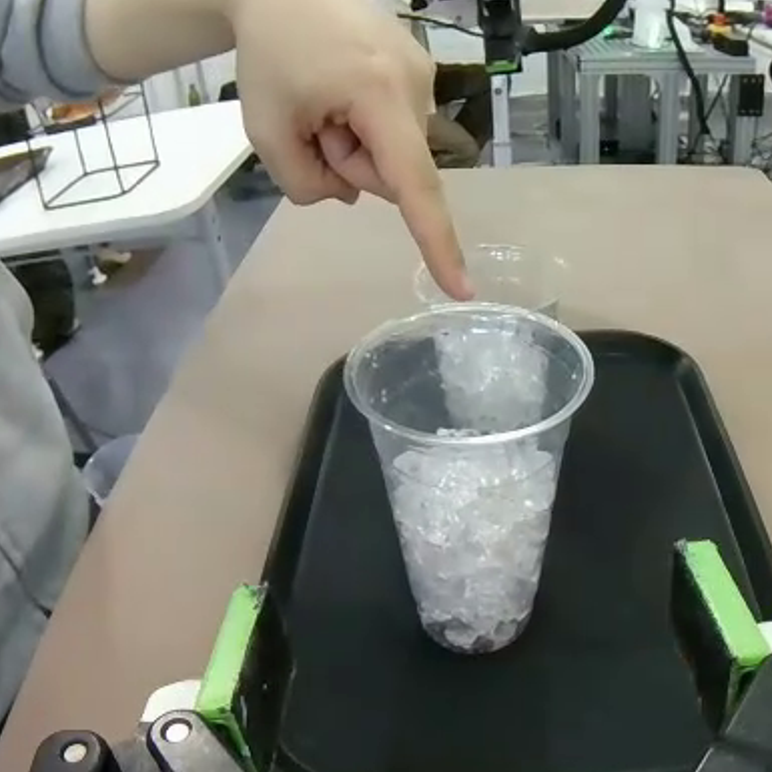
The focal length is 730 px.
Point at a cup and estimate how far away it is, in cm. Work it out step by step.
Pixel: (468, 394)
Opposite edges: (447, 306), (536, 584)
Span in pixels = √((536 - 447)² + (584 - 306)²) = 292 px
Actual span ≈ 12.9 cm
Distance from the camera = focal length × actual span / span in pixels = 730 × 12.9 / 292 = 32.2 cm
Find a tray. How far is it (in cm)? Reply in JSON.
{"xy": [584, 710], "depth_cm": 30.0}
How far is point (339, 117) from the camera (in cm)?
28.9
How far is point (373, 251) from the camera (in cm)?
69.9
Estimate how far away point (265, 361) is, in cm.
55.3
